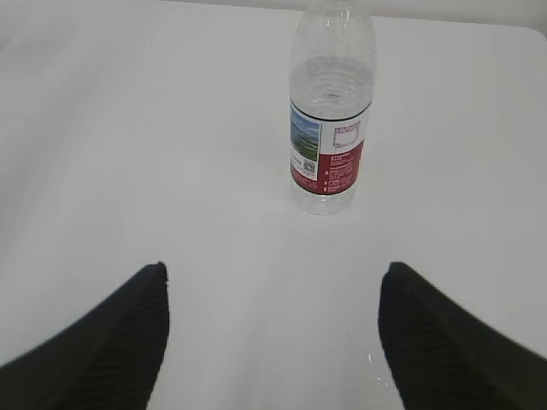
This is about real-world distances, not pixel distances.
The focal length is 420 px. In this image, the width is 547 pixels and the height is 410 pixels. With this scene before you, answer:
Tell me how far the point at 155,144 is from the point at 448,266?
0.33m

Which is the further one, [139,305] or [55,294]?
[55,294]

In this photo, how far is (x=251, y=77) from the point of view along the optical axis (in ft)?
1.77

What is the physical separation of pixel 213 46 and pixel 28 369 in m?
0.56

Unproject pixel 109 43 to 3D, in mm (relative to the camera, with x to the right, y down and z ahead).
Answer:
(-235, -207, 600)

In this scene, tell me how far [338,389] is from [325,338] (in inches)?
1.45

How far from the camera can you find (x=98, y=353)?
78mm

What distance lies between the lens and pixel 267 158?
0.45 m

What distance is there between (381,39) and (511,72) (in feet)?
0.55

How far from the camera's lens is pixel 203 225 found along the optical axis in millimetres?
401

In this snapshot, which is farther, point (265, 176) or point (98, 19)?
point (98, 19)

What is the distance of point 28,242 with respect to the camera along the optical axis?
399mm

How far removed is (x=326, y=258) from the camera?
37.3cm

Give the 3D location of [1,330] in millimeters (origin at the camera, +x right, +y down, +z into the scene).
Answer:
(-225, 116, 347)

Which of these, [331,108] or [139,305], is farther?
[331,108]

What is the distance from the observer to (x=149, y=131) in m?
0.48

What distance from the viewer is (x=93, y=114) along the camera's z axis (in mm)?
508

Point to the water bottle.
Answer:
(330,110)
